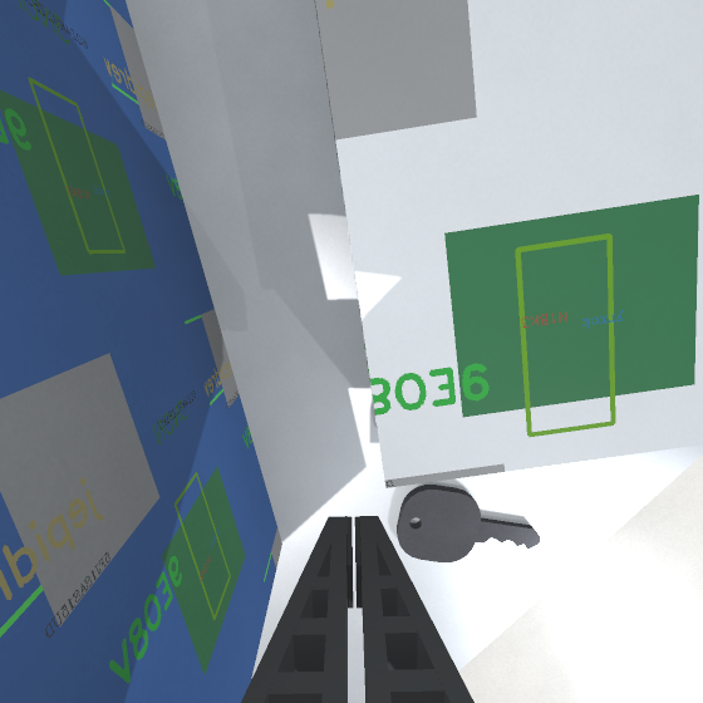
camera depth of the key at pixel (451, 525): 0.140 m
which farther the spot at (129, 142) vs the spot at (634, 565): The spot at (634, 565)
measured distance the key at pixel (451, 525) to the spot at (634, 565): 0.068 m
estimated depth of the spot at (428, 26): 0.081 m
